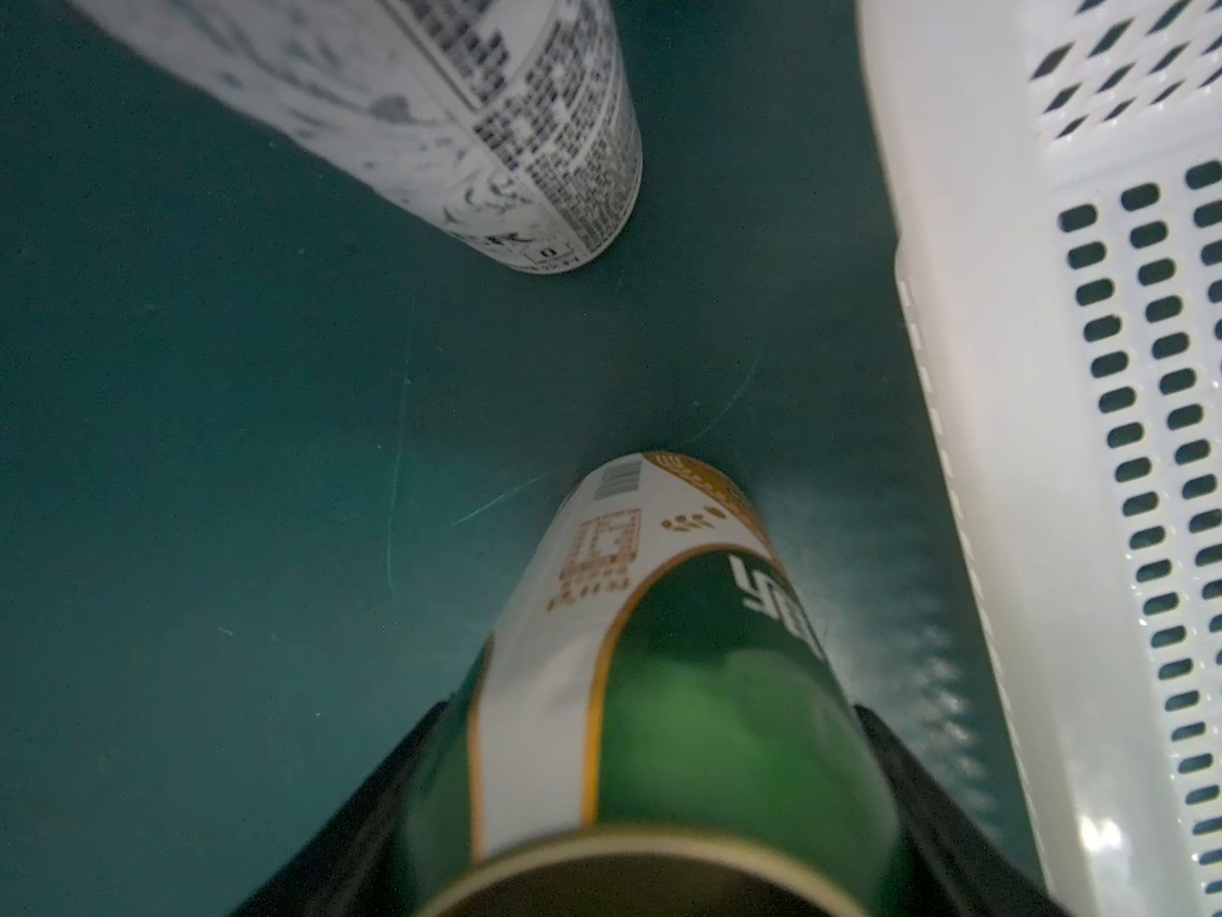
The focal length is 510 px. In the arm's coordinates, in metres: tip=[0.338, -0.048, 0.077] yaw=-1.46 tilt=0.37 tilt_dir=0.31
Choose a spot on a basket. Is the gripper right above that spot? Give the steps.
Basket: at (1139, 160)
Where the gripper would land: (668, 592)
Offset right in the image ~ 0.120 m
Offset up in the image ~ 0.113 m
Image right, in the arm's axes = (cos(yaw), sin(yaw)) = (cos(-1.46), sin(-1.46)) = (0.111, -0.994)
Image up, in the arm's axes = (-sin(yaw), cos(yaw)) = (0.994, 0.111)
Move = offset right * image right + offset up * image up = 0.120 * (0.111, -0.994) + 0.113 * (0.994, 0.111) = (0.126, -0.107) m
New position = tip + move = (0.338, -0.048) + (0.126, -0.107) = (0.464, -0.155) m
Distance to move = sqrt(0.126**2 + (-0.107)**2) = 0.165 m
Lined up (within 0.02 m)? 0.165 >= 0.02, so no
